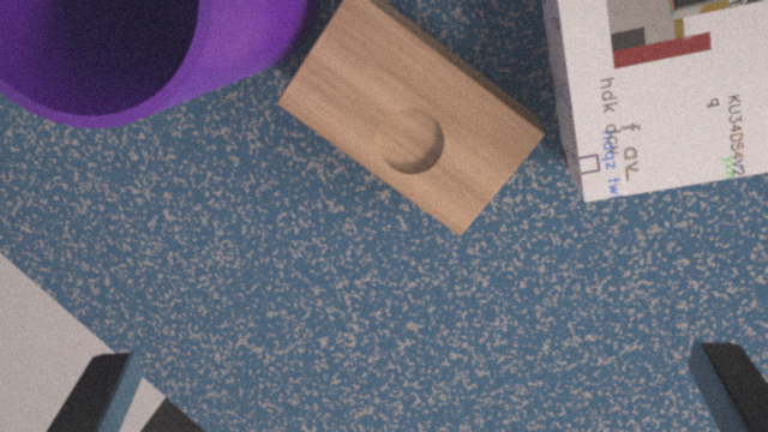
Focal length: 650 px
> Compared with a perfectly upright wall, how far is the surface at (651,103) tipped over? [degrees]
90°
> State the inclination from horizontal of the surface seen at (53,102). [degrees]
89°
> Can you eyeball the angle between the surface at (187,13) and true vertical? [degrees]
90°
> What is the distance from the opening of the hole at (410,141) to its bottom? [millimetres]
4mm
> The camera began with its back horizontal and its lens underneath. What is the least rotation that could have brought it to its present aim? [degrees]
21°
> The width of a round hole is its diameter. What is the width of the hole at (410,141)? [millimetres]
23mm
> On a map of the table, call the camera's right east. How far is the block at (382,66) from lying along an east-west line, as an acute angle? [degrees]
35°
